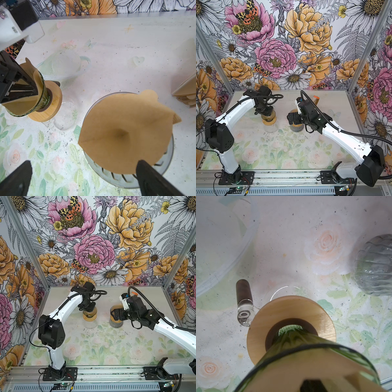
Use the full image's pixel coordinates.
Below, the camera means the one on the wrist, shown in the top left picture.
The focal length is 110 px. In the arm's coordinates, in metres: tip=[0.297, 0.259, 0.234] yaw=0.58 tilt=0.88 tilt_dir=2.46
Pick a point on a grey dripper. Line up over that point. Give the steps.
Grey dripper: pixel (167, 163)
Where the gripper would land: (95, 161)
Offset right in the image ≈ 0.077 m
Offset up in the image ≈ -0.001 m
Image right, in the arm's axes = (cos(yaw), sin(yaw)) = (cos(0.58), sin(0.58)) = (0.836, 0.548)
Image up, in the arm's axes = (-sin(yaw), cos(yaw)) = (-0.548, 0.836)
Move = offset right × image right + offset up × image up = 0.077 × (0.836, 0.548) + (-0.001) × (-0.548, 0.836) = (0.065, 0.041) m
New position = tip + move = (0.297, 0.259) + (0.065, 0.041) = (0.362, 0.300) m
Distance to move = √(0.065² + 0.041²) = 0.077 m
Already lined up (within 0.02 m)? 0.077 ≥ 0.02, so no
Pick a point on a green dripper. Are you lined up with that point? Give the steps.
Green dripper: pixel (42, 100)
Where the gripper would land: (95, 161)
Offset right in the image ≈ -0.109 m
Offset up in the image ≈ 0.098 m
Image right, in the arm's axes = (cos(yaw), sin(yaw)) = (cos(0.58), sin(0.58)) = (0.836, 0.548)
Image up, in the arm's axes = (-sin(yaw), cos(yaw)) = (-0.548, 0.836)
Move = offset right × image right + offset up × image up = -0.109 × (0.836, 0.548) + 0.098 × (-0.548, 0.836) = (-0.145, 0.022) m
New position = tip + move = (0.297, 0.259) + (-0.145, 0.022) = (0.152, 0.281) m
Distance to move = √((-0.145)² + 0.022²) = 0.147 m
Lined up (within 0.02 m)? 0.147 ≥ 0.02, so no
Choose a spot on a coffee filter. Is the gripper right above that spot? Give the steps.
Coffee filter: pixel (37, 80)
Where the gripper would land: (95, 161)
Offset right in the image ≈ -0.097 m
Offset up in the image ≈ 0.121 m
Image right, in the arm's axes = (cos(yaw), sin(yaw)) = (cos(0.58), sin(0.58)) = (0.836, 0.548)
Image up, in the arm's axes = (-sin(yaw), cos(yaw)) = (-0.548, 0.836)
Move = offset right × image right + offset up × image up = -0.097 × (0.836, 0.548) + 0.121 × (-0.548, 0.836) = (-0.147, 0.048) m
New position = tip + move = (0.297, 0.259) + (-0.147, 0.048) = (0.150, 0.307) m
Distance to move = √((-0.147)² + 0.048²) = 0.155 m
Lined up (within 0.02 m)? 0.155 ≥ 0.02, so no
